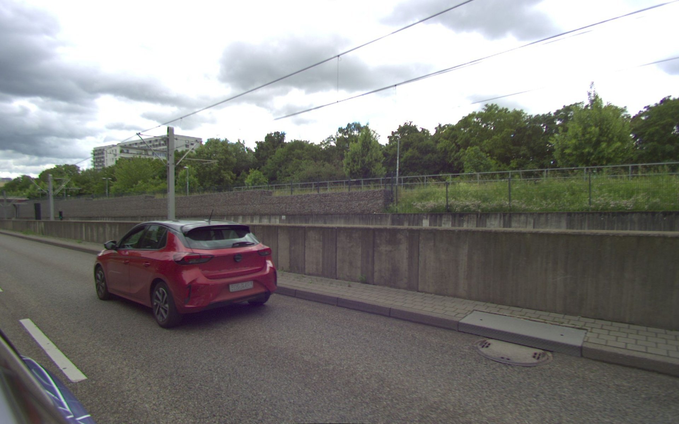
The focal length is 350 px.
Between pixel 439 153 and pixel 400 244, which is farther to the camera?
pixel 439 153

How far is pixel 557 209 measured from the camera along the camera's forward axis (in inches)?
497

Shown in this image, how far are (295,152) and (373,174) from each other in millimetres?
31942

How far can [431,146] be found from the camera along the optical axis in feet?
146

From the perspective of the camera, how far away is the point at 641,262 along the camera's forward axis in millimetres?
3982

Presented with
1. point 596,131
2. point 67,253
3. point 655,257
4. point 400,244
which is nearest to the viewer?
point 655,257

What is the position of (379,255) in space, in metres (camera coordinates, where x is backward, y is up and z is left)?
(-6.29, -0.78, -0.81)

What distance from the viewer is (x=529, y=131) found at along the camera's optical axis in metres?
38.6

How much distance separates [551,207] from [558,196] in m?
1.30

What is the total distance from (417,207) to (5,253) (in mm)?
18096

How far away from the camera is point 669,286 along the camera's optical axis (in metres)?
3.81

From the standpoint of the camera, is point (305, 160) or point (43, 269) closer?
point (43, 269)

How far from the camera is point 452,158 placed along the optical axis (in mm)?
42636

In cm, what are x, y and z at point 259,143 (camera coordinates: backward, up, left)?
(-6299, 1160, 1343)

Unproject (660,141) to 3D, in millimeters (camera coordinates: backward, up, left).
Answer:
(-31025, 5973, -28702)

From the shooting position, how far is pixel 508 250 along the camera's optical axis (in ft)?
15.9

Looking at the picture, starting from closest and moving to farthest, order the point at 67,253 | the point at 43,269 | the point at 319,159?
the point at 43,269 → the point at 67,253 → the point at 319,159

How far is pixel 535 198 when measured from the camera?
13.2 metres

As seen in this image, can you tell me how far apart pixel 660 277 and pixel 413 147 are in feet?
139

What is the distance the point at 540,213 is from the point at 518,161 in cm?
2944

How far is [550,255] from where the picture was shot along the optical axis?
4.55 metres

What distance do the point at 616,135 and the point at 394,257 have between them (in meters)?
18.5
